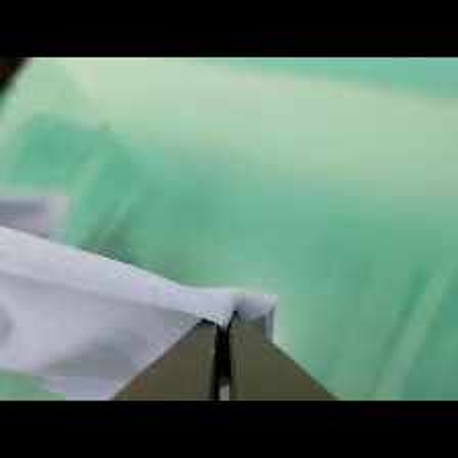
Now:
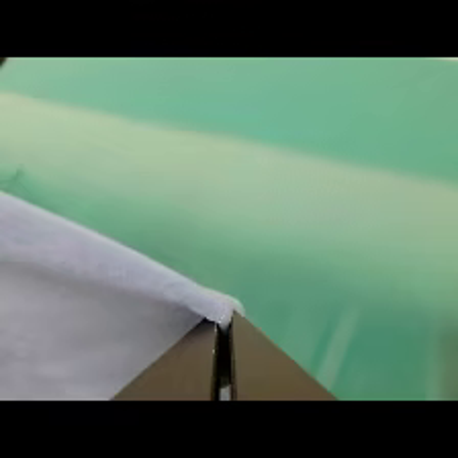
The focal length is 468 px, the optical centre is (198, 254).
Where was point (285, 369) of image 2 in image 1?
on the gripper
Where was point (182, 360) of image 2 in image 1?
on the gripper
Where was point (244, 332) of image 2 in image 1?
on the gripper
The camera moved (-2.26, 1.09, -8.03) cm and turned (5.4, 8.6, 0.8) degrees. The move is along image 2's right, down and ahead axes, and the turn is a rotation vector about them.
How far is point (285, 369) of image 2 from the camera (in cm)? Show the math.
Same point in image 1: it moves with the camera, so can't triangulate
Depth: about 12.0 cm
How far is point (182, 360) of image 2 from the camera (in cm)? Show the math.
Same point in image 1: it moves with the camera, so can't triangulate
Depth: about 12.5 cm
